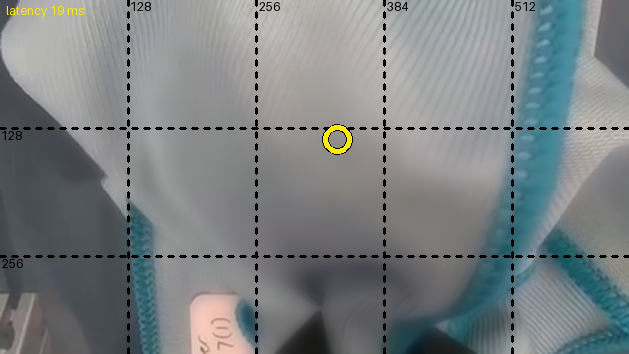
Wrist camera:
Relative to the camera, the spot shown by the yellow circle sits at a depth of 8.9 cm.
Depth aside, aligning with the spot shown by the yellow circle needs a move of 0.8 cm to the left and 4.3 cm up.
